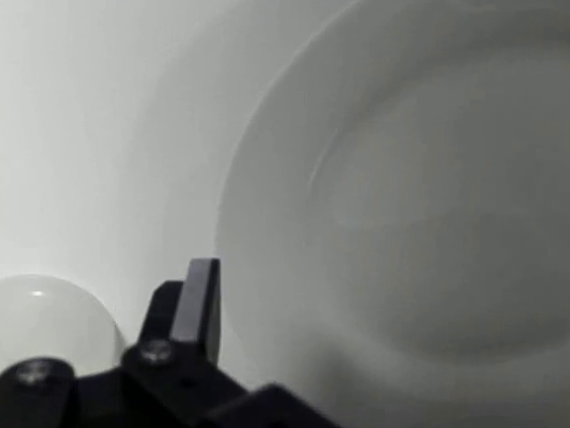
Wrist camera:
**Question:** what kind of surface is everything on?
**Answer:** a plain white surface

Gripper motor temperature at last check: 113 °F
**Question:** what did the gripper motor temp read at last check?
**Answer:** The gripper motor read 113 °F at last check.

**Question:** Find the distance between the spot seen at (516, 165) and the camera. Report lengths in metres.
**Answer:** Somewhere near 0.284 m.

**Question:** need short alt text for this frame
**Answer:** A dark gripper over a white surface, beside a large pale dish and a smaller round white object.

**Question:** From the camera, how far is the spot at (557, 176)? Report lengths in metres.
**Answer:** The depth is 0.287 m.

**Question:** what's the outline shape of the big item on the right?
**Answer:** It has a round outline, partly cut off by the frame.

